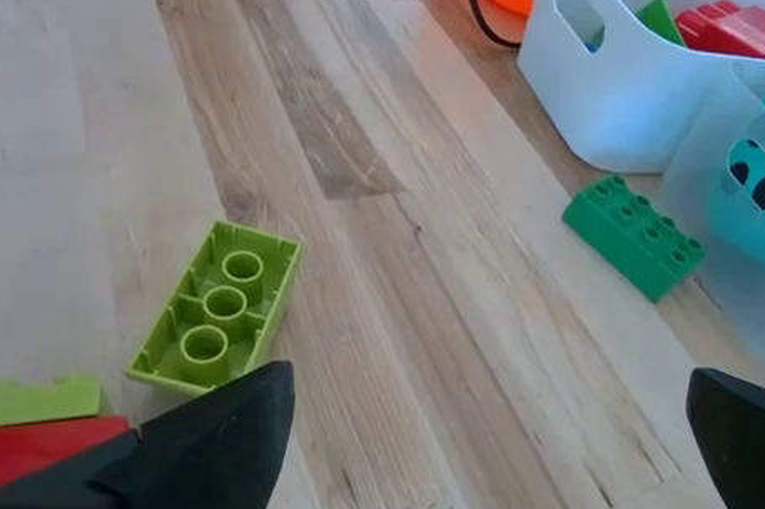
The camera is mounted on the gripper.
Query: In a mirrored copy of this image, which would be further right, the dark green brick at [632, 234] or the light green brick at [217, 309]? Format: JSON
Result: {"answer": "the light green brick"}
Query: Rotate the picture 90 degrees clockwise. Does the light green brick at [217, 309] end up below or above the dark green brick at [632, 234]? Format: JSON
Result: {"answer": "above"}
